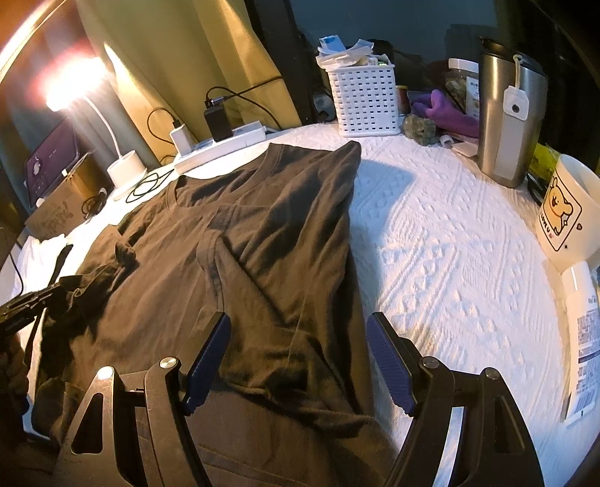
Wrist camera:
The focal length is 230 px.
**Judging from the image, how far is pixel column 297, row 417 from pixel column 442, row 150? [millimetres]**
about 336 mm

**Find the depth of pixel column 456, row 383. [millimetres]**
about 59 mm

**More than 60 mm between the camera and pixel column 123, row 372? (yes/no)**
yes

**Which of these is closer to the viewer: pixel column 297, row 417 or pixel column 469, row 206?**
pixel column 297, row 417

